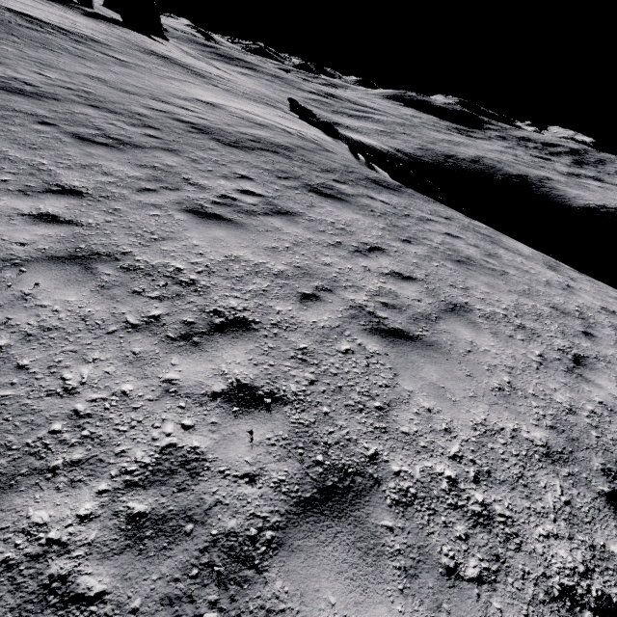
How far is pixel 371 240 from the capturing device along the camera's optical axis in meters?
7.09

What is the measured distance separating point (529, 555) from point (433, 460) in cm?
95

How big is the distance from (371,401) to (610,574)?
2358 mm

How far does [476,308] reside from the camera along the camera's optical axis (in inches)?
228

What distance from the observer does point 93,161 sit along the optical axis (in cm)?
650

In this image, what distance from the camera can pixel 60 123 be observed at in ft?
25.5

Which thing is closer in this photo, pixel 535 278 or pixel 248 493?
pixel 248 493

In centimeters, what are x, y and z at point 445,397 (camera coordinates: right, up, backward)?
(166, -108, -374)

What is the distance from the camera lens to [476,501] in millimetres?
2801

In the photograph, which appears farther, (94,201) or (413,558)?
(94,201)

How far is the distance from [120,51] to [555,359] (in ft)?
97.8

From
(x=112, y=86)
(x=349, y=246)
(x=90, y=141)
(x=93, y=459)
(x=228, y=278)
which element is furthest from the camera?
(x=112, y=86)

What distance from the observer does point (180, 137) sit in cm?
966

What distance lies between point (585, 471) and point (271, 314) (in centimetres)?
400

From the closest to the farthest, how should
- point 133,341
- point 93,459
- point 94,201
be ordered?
point 93,459 → point 133,341 → point 94,201

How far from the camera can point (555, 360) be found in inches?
200

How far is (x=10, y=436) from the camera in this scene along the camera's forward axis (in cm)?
227

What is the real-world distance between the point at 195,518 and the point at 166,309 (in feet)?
7.49

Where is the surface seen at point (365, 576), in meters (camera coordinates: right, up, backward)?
(0.40, -1.87, -2.16)

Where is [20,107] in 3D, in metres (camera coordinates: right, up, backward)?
(-7.41, 5.18, -7.95)

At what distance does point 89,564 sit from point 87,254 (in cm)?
358

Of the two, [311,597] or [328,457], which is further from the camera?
[328,457]

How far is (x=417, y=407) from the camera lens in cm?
350
